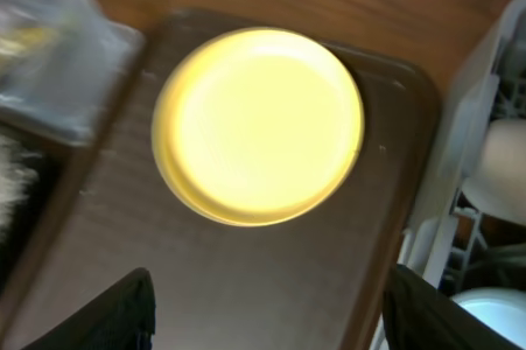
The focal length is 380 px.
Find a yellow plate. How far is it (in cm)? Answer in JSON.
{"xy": [259, 124], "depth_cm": 35.5}
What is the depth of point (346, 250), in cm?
31.3
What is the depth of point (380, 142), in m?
0.333
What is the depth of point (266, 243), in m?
0.326
